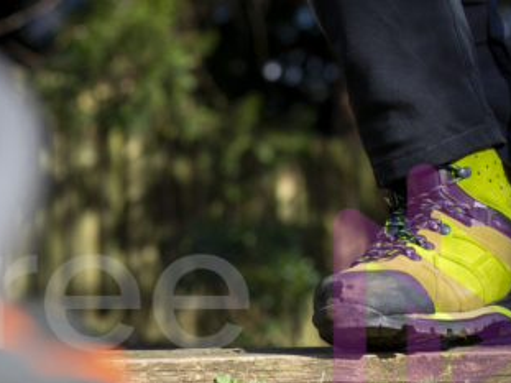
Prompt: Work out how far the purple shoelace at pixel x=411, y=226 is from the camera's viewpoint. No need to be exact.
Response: 6 feet.

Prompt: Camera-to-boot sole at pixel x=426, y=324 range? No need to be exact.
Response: 5 feet.

